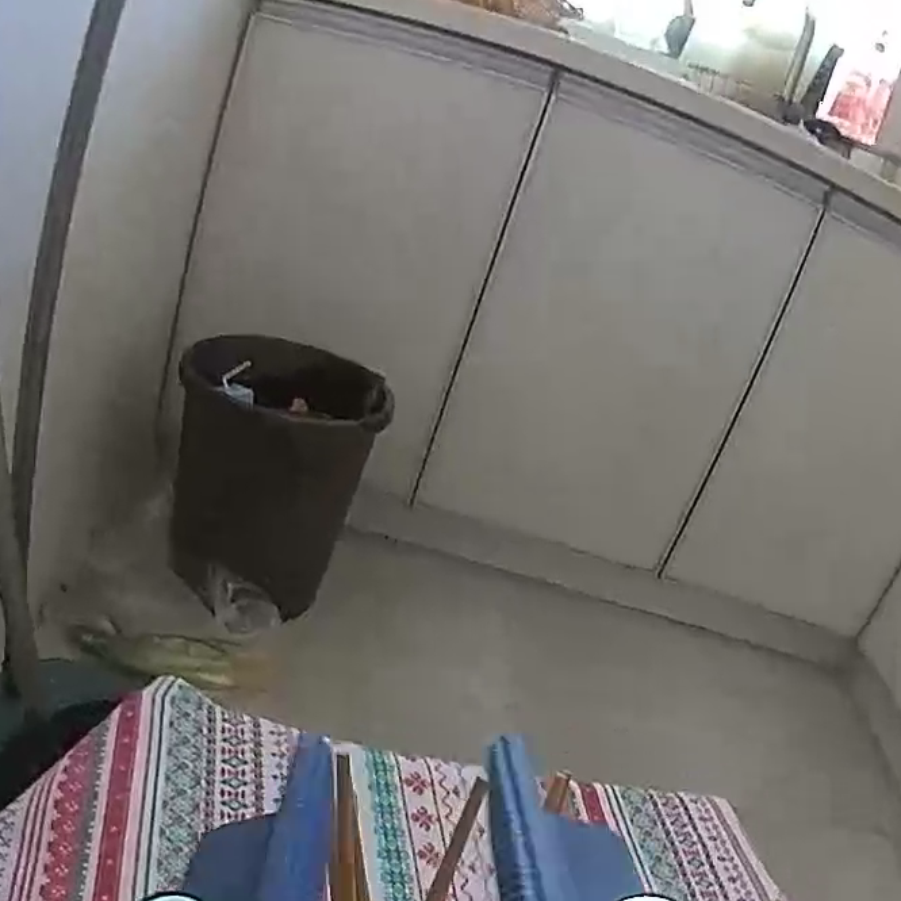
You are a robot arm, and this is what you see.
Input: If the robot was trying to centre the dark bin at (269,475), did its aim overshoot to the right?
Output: Yes.
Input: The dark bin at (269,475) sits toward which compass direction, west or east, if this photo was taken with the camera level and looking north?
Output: West.
